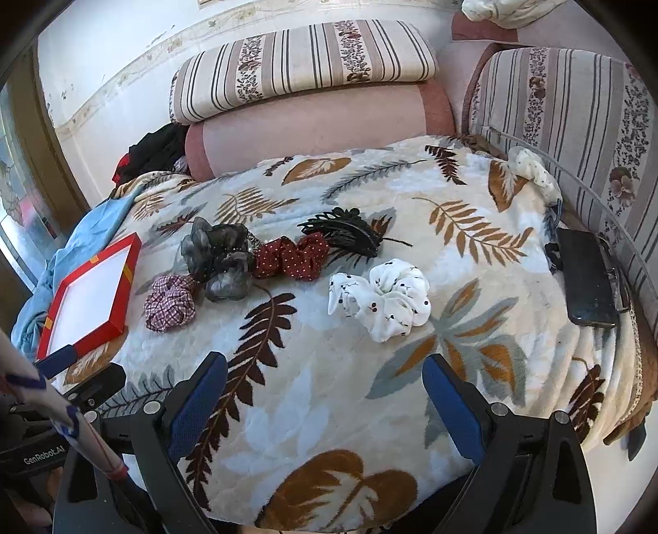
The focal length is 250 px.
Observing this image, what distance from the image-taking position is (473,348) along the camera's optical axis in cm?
18.7

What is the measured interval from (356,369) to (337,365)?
1.7 cm

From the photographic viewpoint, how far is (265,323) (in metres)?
0.25

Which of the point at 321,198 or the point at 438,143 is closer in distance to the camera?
the point at 321,198

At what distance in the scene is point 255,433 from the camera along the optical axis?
0.576 feet

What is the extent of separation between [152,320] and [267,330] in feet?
0.47

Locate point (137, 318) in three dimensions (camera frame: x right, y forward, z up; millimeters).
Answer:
(-265, 285, -48)

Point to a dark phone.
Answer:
(588, 279)

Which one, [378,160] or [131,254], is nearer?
[131,254]

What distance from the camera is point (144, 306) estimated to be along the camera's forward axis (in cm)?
26.0

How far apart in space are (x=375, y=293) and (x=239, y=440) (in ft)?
0.54

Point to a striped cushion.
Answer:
[576,123]

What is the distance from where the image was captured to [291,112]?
548mm

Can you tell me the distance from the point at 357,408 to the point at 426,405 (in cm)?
5.5

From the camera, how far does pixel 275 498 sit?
13.9cm

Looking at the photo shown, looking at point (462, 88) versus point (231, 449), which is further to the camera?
point (462, 88)

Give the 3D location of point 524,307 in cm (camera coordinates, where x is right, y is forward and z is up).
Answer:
(20.1, 19.7, -2.3)

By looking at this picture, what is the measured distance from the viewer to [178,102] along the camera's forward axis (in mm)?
485

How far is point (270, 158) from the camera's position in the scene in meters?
0.62
